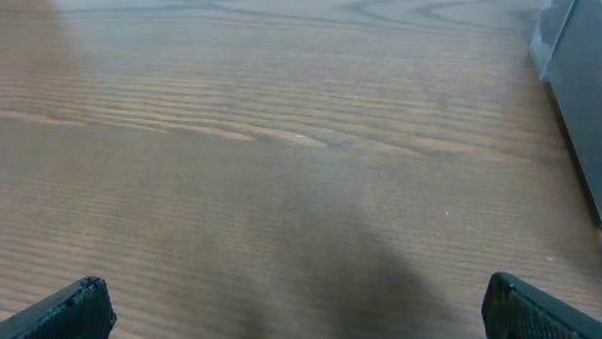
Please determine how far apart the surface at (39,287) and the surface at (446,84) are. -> 36.8 centimetres
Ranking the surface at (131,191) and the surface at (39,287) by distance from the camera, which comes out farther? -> the surface at (131,191)
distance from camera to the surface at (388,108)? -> 35.6 centimetres
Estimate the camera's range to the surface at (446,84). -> 37.8 centimetres
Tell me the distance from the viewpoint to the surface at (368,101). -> 36.3 centimetres
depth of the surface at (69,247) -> 26.3 centimetres
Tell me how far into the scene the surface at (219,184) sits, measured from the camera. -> 29.9 centimetres
